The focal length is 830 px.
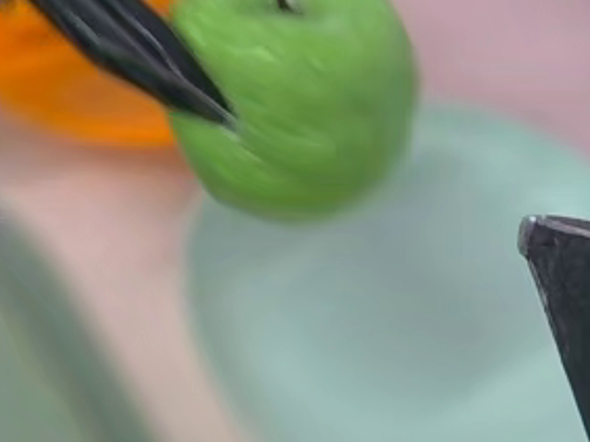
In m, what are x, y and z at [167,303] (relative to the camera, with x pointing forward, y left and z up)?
(0.301, 0.047, -0.030)

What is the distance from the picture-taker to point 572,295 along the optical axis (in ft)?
0.319

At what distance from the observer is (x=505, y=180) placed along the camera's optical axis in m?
0.365

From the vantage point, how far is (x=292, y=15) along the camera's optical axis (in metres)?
0.212

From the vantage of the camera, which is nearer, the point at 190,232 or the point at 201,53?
the point at 201,53

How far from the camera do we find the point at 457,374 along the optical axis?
305mm

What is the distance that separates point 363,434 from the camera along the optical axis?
28.0 cm

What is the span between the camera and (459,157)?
0.368m

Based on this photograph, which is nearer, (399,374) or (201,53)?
(201,53)

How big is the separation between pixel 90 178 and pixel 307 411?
5.08 inches

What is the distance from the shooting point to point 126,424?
27.0cm

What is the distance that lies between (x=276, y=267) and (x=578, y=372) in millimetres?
223

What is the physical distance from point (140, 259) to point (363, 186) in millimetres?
115

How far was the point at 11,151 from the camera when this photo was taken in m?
0.334

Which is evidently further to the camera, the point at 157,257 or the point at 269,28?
the point at 157,257

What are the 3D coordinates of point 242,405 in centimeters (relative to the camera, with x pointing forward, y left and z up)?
(27.7, 1.8, -6.0)

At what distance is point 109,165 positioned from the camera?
13.29 inches

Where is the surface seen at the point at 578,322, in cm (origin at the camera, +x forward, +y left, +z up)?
(9.6, -3.1, -1.1)

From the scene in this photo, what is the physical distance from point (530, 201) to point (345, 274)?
3.68 inches

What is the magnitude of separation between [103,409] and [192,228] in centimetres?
8.1

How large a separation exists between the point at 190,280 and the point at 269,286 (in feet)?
0.097
